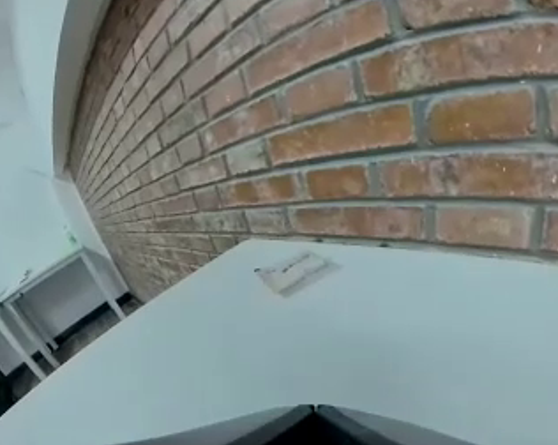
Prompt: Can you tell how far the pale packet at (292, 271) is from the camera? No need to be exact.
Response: 340 mm.

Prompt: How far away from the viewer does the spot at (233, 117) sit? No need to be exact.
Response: 451 mm.

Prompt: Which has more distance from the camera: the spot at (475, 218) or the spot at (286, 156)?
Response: The spot at (286, 156).

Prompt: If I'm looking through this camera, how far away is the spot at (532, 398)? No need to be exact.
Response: 95 mm.

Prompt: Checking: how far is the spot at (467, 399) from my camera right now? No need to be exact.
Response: 116 mm.

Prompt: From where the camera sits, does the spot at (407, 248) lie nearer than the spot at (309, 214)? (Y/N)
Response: Y.

